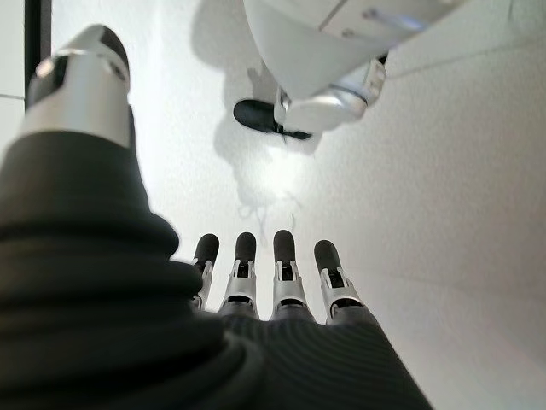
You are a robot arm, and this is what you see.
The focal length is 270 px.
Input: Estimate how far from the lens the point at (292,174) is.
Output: Maybe 63.5 cm.
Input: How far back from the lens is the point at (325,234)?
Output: I'd say 66.5 cm.
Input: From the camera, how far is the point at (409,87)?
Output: The camera is 59.5 cm from the point at (409,87).
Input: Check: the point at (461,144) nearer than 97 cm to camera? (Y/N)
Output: Y
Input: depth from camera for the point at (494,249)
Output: It's 66.8 cm away.
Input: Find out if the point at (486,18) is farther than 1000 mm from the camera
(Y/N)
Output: N
